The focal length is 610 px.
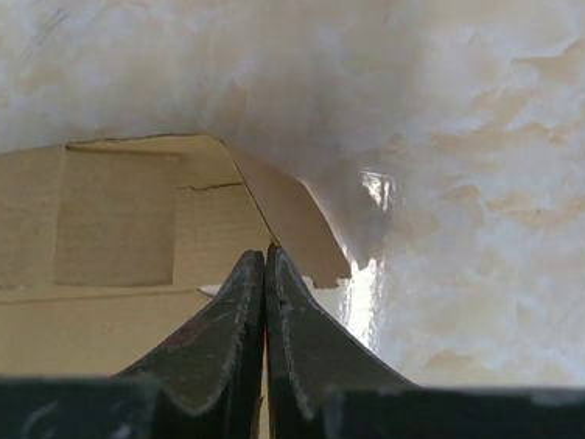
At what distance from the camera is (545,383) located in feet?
0.817

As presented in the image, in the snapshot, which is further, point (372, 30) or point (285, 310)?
point (372, 30)

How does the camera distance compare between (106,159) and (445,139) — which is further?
(445,139)

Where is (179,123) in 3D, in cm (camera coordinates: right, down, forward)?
(-5.5, -4.6, 29.2)

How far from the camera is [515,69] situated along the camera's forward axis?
0.802 ft

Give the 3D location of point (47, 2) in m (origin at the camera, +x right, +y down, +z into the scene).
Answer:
(-0.129, -0.114, 0.311)

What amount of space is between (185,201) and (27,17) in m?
0.137

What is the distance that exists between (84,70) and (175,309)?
13.0cm

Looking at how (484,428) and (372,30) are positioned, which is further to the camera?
(372,30)

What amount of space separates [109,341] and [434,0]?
0.732 ft

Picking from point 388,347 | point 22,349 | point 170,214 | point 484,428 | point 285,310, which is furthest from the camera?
point 22,349

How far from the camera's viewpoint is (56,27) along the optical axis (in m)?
0.310

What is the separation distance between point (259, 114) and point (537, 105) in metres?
0.119

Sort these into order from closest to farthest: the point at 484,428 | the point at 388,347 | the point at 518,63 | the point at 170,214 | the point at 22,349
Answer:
1. the point at 484,428
2. the point at 170,214
3. the point at 518,63
4. the point at 388,347
5. the point at 22,349

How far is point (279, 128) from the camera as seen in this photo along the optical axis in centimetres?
27.7

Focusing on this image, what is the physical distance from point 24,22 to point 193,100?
11.1cm

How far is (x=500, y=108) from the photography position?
247 mm

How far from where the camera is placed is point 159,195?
0.208 m

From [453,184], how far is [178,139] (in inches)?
4.73

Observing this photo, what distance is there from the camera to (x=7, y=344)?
328 millimetres

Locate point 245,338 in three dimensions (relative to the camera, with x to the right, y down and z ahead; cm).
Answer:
(-0.7, 1.8, 9.2)

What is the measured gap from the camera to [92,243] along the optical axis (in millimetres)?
200

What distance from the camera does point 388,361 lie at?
0.268 metres
